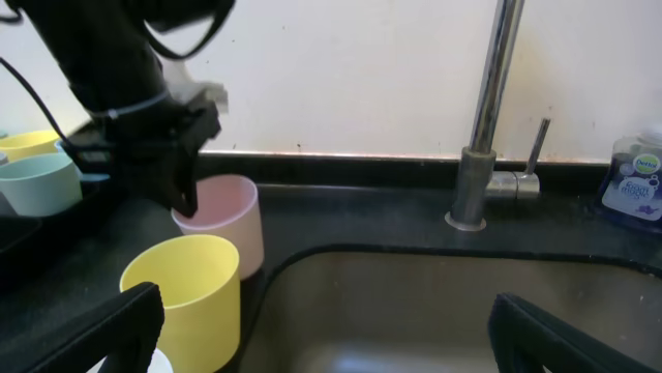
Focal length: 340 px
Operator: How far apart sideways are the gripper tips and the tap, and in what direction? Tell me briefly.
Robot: I'd say 0.164 m right.
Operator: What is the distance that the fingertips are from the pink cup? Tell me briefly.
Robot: The fingertips are 0.203 m from the pink cup.
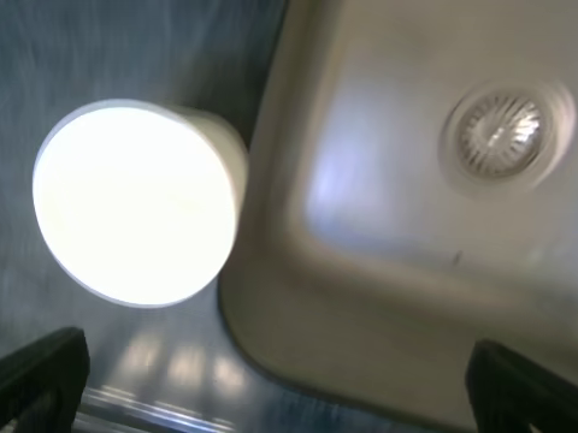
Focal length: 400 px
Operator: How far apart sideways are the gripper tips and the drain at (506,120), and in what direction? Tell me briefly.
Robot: I'd say 0.116 m right.
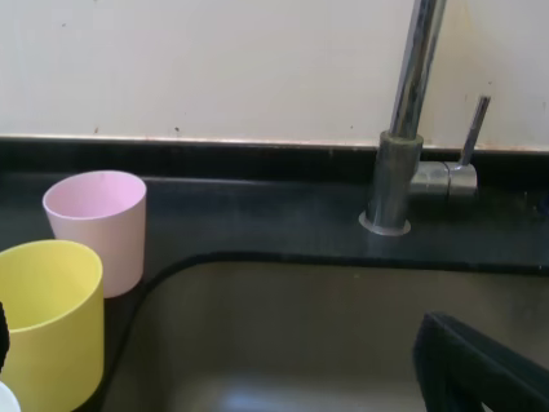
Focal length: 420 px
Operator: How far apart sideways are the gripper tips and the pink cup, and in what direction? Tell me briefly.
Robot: I'd say 0.085 m left.
